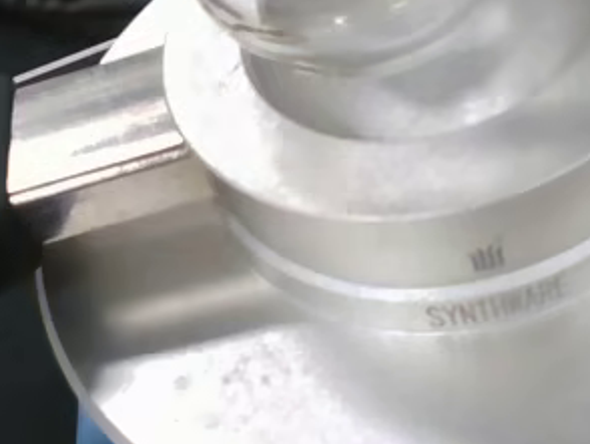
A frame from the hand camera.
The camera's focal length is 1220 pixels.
Depth of the round metal plate at 382,392 from the viewer? No need to be exact.
Answer:
About 171 millimeters
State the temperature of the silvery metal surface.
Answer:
I can't tell the metal's temperature from a photo.
If you measured straight from the point at 95,328 to the round metal plate at 382,392 with a ruler, what would you get? No need to be exact.
Answer:
About 47 millimeters
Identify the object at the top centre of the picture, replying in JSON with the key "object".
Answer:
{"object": "clear rounded glass vessel"}
For this image, determine the depth of the point at 348,372. No need to be exact.
Answer:
About 174 millimeters
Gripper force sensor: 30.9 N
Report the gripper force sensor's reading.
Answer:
The gripper force sensor reads 30.9 N.
Estimate depth: the point at 550,344. No need to be exact.
Answer:
About 169 millimeters
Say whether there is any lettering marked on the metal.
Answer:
Yes, there is.
